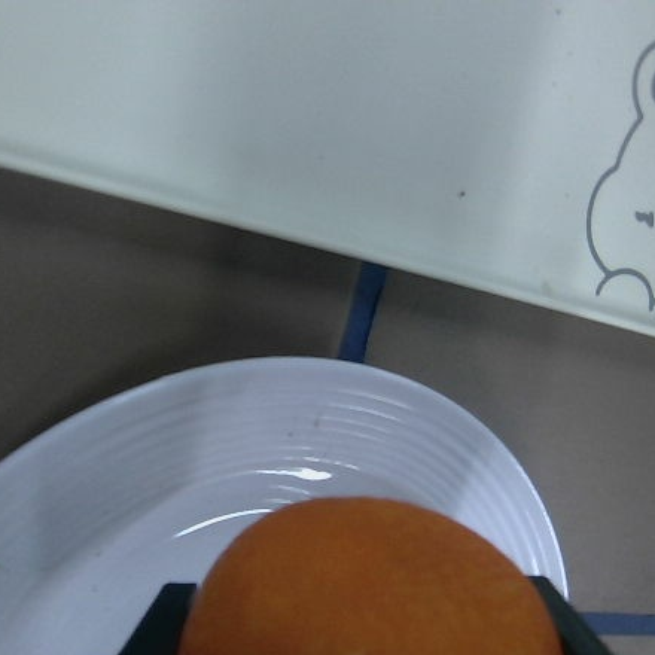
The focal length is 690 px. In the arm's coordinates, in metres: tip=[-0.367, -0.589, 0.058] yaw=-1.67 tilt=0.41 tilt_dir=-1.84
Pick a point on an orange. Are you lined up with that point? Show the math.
Orange: at (371, 611)
Going straight down, the gripper lands at: (267, 524)
Offset right in the image ≈ -0.008 m (measured parallel to the ground, though from here the point appears right of the landing spot)
Offset up in the image ≈ 0.014 m (measured parallel to the ground, though from here the point appears below the landing spot)
Image right, in the arm's axes = (cos(yaw), sin(yaw)) = (cos(-1.67), sin(-1.67)) = (-0.099, -0.995)
Image up, in the arm's axes = (-sin(yaw), cos(yaw)) = (0.995, -0.099)
Move = offset right × image right + offset up × image up = -0.008 × (-0.099, -0.995) + 0.014 × (0.995, -0.099) = (0.015, 0.007) m
Goal = tip + move = (-0.367, -0.589) + (0.015, 0.007) = (-0.352, -0.582) m
Distance to move = √(0.015² + 0.007²) = 0.017 m
Lined up (within 0.02 m)? 0.017 < 0.02, so yes
